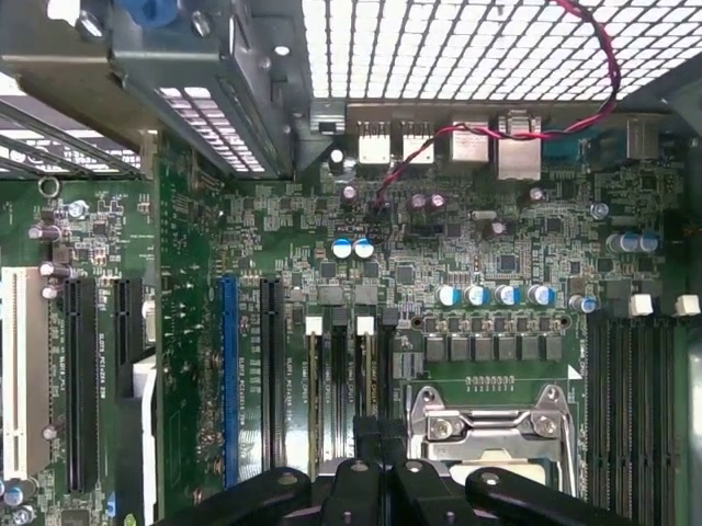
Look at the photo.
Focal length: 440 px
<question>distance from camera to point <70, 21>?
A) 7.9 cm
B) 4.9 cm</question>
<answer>A)</answer>
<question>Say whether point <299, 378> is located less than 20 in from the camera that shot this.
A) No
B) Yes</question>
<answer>B)</answer>
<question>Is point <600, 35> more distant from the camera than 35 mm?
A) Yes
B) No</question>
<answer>A)</answer>
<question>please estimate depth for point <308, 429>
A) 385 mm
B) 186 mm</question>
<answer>B)</answer>
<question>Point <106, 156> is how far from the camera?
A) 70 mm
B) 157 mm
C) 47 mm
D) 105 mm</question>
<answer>B)</answer>
